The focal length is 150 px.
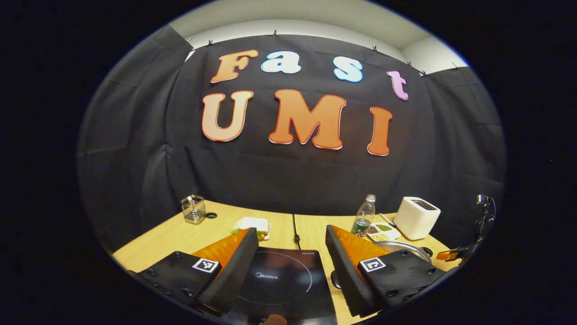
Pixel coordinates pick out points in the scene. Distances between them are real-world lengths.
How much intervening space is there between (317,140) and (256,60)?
0.622m

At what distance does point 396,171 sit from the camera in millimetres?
620

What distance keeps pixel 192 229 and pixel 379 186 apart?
0.870 meters

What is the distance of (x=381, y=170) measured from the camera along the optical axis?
63.0cm

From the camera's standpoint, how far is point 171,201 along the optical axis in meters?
0.584

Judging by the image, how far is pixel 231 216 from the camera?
1.756 feet

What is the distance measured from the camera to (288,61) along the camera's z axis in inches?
22.93

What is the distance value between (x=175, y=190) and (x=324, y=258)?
2.650 ft

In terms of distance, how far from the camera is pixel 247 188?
65.5 cm

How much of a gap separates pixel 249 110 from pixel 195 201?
0.498 meters

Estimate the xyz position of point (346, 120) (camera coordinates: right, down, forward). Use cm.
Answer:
(26.7, -22.4, 58.9)

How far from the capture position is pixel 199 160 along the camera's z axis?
642 millimetres

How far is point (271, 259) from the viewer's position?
285mm

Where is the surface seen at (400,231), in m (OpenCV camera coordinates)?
(0.461, 0.315, 0.392)

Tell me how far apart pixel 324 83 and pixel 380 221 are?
77.6 cm

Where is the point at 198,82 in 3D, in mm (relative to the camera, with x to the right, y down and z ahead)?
(-547, -568, 616)

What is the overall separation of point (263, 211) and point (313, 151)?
0.408 meters

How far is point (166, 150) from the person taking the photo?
0.583 meters
